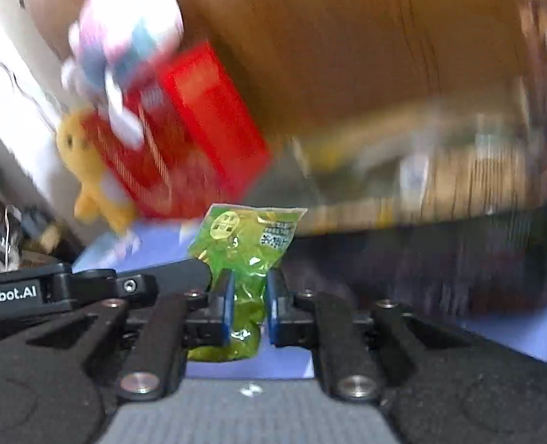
1. what is distance of pixel [389, 347] to the camera
Close to 7.5cm.
2. Pixel [239, 158] vs pixel [292, 24]: how much deeper into the scene is the first?
Around 6.2cm, I think.
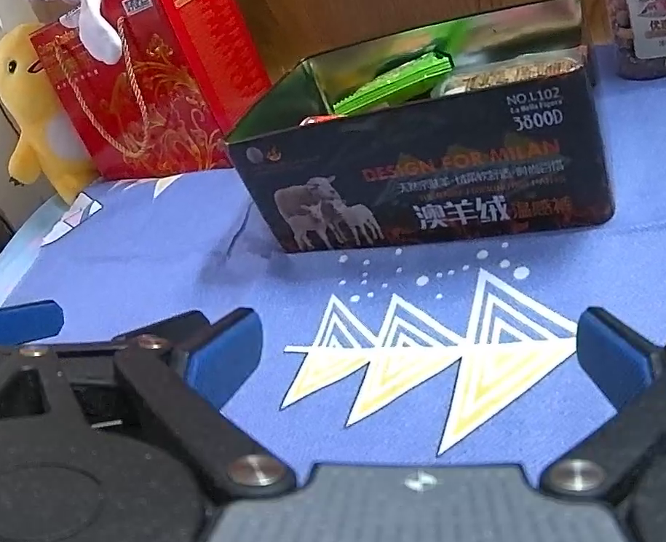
3. what is distance of pixel [645, 92] to the camera
Close to 31.0cm.
4. Pixel [323, 0] vs pixel [287, 233]: how much deeper into the scene is the first?
Around 15.0cm, I think.
